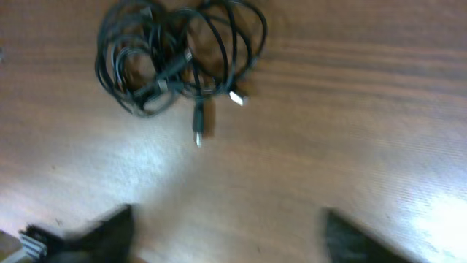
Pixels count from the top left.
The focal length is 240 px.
> How far in the gripper's pointing direction does the small plug seen at (198, 115) lie beyond the fingertips? Report lengths in cm.
Approximately 15.2 cm
> quick check: the small plug seen at (198, 115) left or right of the tool tip
Left
